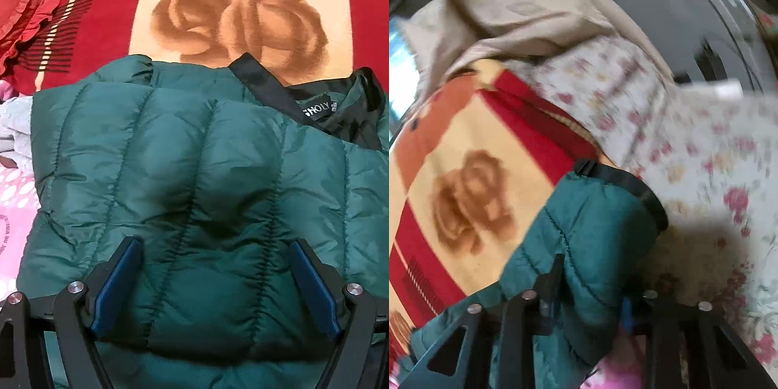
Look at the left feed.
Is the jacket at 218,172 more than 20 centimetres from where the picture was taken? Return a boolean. false
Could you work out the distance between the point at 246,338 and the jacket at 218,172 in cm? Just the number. 9.0
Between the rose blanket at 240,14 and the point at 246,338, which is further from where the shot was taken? rose blanket at 240,14
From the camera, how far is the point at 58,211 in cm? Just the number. 12.0
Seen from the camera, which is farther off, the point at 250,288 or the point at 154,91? point at 154,91
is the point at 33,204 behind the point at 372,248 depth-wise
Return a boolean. true
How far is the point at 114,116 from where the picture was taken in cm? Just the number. 14.6
